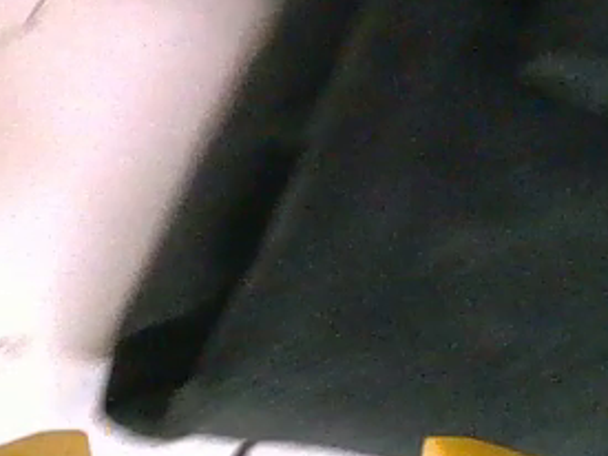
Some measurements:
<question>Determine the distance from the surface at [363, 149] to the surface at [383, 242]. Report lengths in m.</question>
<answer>0.019 meters</answer>
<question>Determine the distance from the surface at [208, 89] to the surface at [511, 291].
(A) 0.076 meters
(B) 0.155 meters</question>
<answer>(A)</answer>
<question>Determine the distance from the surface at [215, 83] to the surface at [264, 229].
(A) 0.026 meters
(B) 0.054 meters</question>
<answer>(A)</answer>
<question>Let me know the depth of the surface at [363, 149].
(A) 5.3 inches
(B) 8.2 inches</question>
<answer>(A)</answer>
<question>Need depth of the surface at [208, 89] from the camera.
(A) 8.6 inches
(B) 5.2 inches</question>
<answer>(B)</answer>
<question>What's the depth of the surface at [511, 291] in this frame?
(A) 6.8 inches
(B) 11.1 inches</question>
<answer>(A)</answer>
